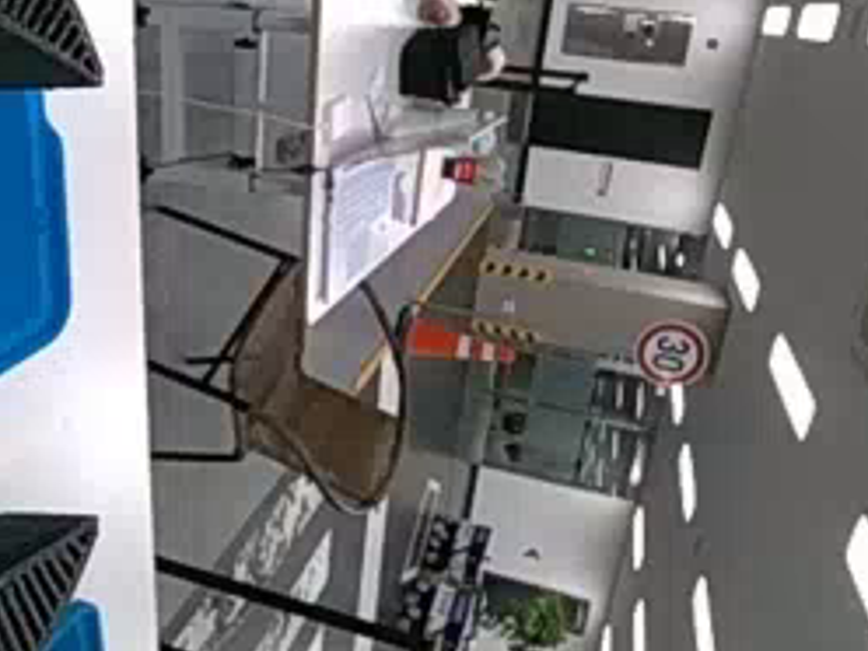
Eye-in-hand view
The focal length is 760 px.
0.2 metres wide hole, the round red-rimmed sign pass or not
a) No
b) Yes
a
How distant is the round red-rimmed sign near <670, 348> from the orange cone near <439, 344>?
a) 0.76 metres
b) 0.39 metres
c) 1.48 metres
c
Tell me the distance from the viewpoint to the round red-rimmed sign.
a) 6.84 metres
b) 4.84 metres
b
